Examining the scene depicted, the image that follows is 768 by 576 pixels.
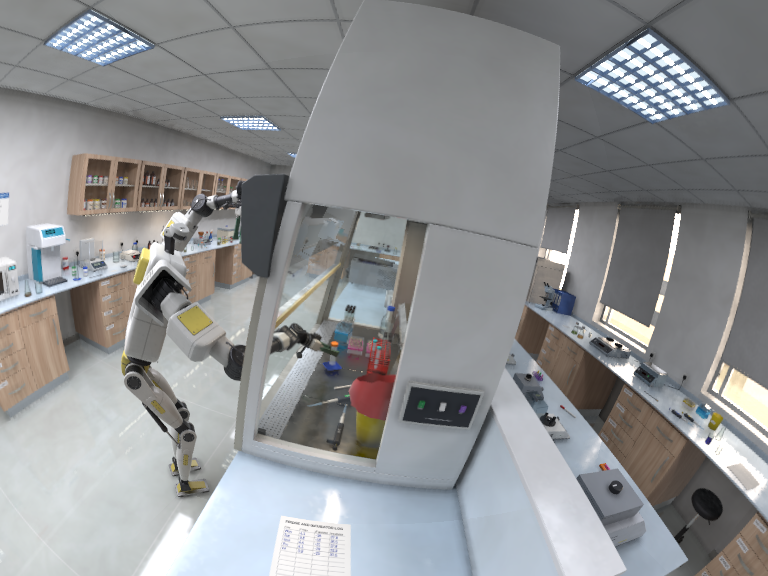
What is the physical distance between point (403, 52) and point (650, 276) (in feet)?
11.473

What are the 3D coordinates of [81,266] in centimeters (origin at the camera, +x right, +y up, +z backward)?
(-330.4, 23.5, -208.9)

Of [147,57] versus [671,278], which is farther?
[671,278]

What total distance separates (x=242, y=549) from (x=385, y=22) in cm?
143.7

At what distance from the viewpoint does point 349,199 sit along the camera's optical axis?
679mm

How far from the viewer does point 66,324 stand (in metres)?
2.037

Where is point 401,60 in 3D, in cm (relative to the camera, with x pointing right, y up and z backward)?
(4.3, 55.8, -59.1)

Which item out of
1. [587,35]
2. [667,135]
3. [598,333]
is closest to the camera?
[587,35]

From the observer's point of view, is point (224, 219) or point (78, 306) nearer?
point (78, 306)

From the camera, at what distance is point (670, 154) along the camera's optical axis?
1.277 m

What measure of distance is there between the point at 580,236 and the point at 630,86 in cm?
374.0

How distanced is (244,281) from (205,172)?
2442mm

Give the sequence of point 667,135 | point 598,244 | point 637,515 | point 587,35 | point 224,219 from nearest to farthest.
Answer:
1. point 637,515
2. point 587,35
3. point 667,135
4. point 598,244
5. point 224,219

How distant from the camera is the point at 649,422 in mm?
1525

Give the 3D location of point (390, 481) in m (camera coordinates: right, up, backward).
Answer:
(0.022, -0.662, -0.883)

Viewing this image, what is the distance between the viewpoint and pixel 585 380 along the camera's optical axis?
8.969 ft

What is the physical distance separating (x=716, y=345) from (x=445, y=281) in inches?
114.07

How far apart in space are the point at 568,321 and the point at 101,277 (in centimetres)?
563.0

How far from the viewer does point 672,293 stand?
209.4 centimetres

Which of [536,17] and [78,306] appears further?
[78,306]

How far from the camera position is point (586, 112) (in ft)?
4.447

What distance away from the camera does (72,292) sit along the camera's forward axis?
206.6 cm

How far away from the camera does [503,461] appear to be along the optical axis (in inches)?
25.79
